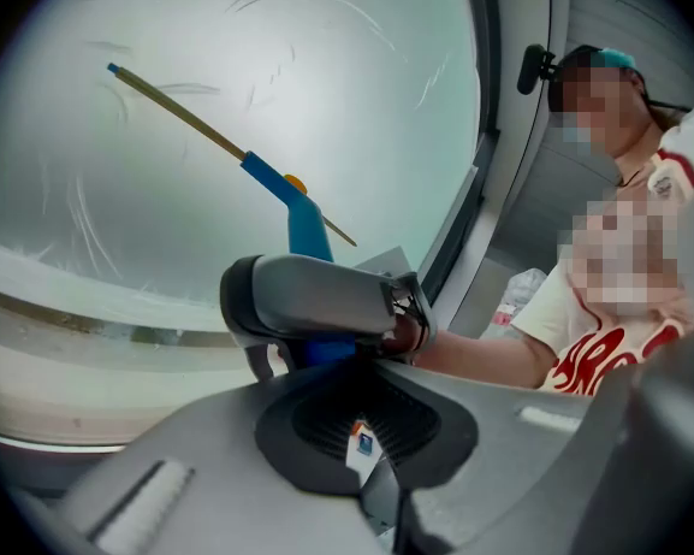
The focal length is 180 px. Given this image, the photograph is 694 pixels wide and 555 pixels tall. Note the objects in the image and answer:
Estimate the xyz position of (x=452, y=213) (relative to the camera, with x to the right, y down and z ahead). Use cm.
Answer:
(66.2, -39.8, 98.8)

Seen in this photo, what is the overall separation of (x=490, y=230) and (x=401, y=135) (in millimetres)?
1965

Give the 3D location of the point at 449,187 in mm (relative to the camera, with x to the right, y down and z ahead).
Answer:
(540, -478, 811)

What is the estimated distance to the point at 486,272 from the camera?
1615 mm

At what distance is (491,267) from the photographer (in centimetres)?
159.6

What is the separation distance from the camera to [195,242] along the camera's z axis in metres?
0.330

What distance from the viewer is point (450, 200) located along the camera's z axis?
3.062 feet

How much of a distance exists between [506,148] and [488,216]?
0.843 m

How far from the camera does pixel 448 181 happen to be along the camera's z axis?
76.5cm

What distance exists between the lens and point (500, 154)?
1112mm

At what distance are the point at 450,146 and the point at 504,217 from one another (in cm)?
221.5

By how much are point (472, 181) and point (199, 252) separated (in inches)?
57.53

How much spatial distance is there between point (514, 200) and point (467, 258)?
995 mm

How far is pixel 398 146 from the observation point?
412mm

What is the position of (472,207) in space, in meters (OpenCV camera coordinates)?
(0.816, -0.454, 0.982)

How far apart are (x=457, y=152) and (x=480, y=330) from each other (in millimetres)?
1645

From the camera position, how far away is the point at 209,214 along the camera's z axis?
0.319 metres

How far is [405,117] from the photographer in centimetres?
35.0
